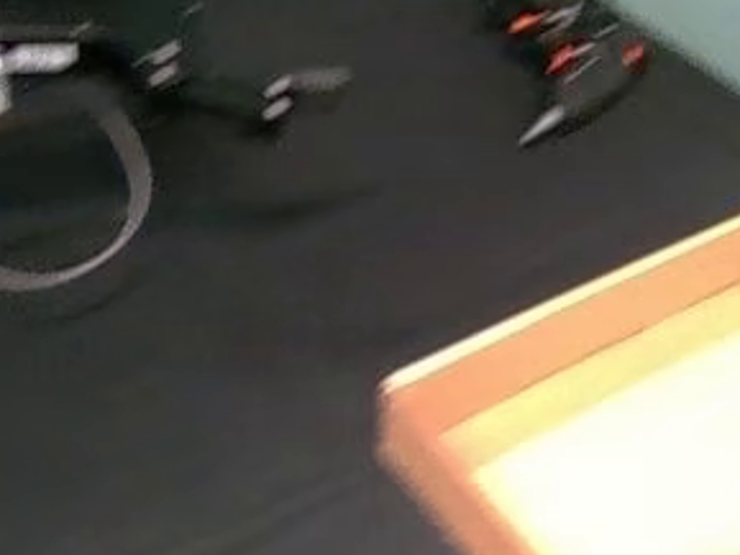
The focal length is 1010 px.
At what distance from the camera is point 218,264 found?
0.447m

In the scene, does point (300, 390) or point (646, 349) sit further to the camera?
point (646, 349)

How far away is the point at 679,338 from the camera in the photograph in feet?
1.412

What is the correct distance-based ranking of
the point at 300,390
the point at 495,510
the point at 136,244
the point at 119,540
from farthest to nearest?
the point at 136,244, the point at 300,390, the point at 119,540, the point at 495,510

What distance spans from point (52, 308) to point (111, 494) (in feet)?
0.327

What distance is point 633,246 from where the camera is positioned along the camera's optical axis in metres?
0.477

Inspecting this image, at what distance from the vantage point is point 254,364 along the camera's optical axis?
40.4 centimetres

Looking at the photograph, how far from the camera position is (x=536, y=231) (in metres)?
0.480

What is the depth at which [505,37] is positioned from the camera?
613 millimetres

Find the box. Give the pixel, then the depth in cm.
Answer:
(564, 318), 38.9 cm

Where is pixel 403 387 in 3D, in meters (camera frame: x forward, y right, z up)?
(0.351, 0.012, -0.039)

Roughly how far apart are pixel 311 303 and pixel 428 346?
0.179 feet

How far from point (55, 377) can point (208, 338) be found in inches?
2.42

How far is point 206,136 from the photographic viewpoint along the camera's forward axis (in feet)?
1.693

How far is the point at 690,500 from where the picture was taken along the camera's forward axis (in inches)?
14.48

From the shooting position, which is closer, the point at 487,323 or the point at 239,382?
the point at 239,382

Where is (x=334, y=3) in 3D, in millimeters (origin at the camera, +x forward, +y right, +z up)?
(630, -22, 168)

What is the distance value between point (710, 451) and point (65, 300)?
269mm
